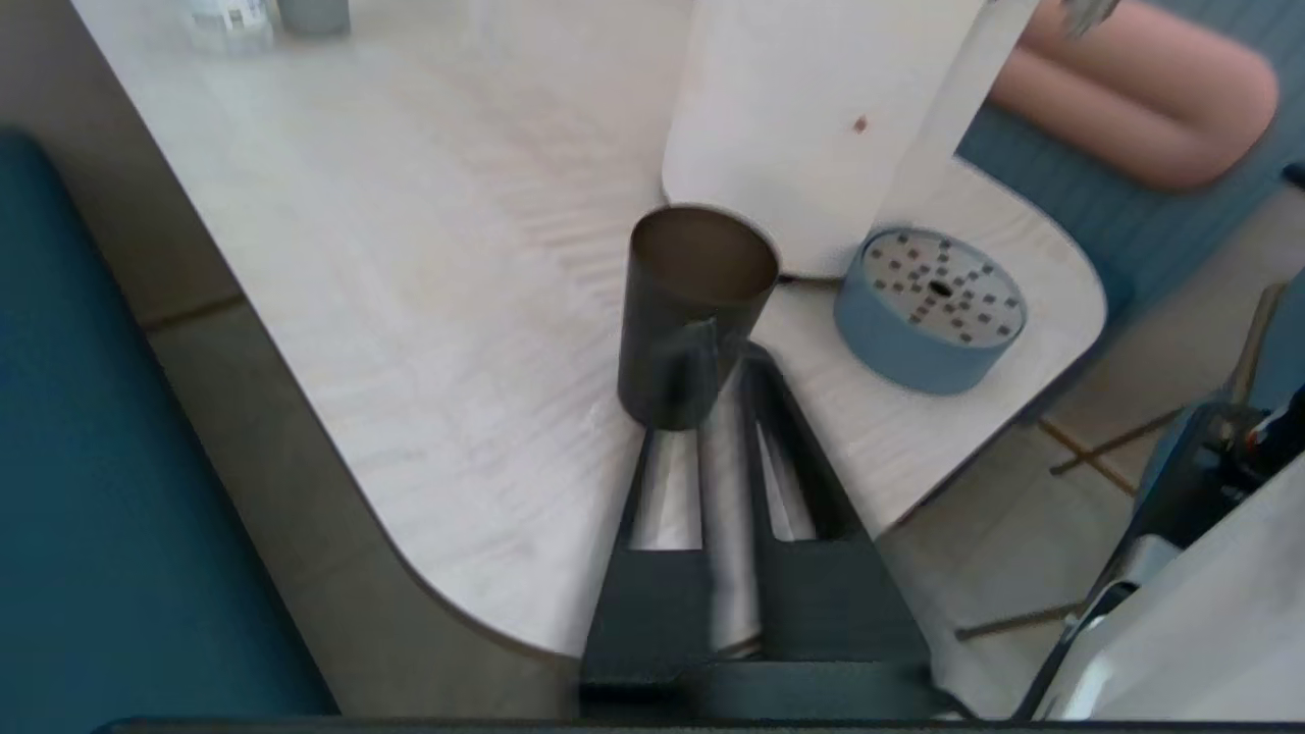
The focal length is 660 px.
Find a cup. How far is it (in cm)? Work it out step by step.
Pixel: (705, 261)
Edges: (624, 311), (753, 325)
Apparent span = √((753 − 624)² + (325 − 311)²) = 130 px
Real span ≈ 7.0 cm
Distance = focal length × real span ÷ apparent span = 660 × 7.0 ÷ 130 = 35.5 cm
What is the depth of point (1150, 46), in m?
0.902
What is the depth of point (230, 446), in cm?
118.6
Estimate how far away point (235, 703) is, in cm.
55.0
